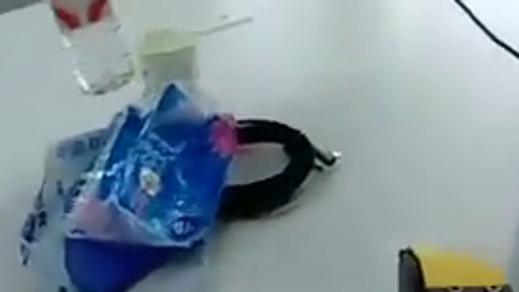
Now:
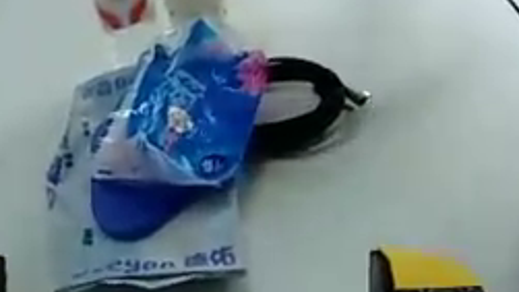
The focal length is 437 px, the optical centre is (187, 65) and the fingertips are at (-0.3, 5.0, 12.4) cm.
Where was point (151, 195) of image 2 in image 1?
[124, 255]
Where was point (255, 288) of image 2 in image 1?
out of view
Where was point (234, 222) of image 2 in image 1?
[205, 282]
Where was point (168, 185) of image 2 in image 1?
[140, 246]
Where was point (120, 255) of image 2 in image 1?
out of view
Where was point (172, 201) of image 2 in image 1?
[144, 262]
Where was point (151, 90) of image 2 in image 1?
[124, 152]
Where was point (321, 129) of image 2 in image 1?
[289, 191]
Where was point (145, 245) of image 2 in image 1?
out of view
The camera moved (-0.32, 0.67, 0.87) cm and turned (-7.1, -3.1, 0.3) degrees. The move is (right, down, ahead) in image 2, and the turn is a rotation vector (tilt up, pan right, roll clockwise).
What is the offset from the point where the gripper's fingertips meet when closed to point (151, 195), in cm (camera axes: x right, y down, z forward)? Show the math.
Match in image 1: (124, 255)
Lens distortion: too large to triangulate
Depth ≈ 26.9 cm
Right of the camera ≈ -2.3 cm
Down from the camera ≈ 8.3 cm
Offset = (right, down, depth) − fingertips = (-2.3, 8.3, 26.9) − (-0.3, 5.0, 12.4) = (-2.0, 3.3, 14.5) cm
If I closed now, would that point be between the fingertips? no
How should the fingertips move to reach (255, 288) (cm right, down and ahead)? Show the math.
Match in image 1: out of view, so can't triangulate
Depth ≈ 21.1 cm
Right of the camera ≈ 3.6 cm
Down from the camera ≈ 12.0 cm
Offset = (right, down, depth) − fingertips = (3.6, 12.0, 21.1) − (-0.3, 5.0, 12.4) = (3.9, 7.0, 8.7) cm
If I closed now, would that point be between the fingertips? no
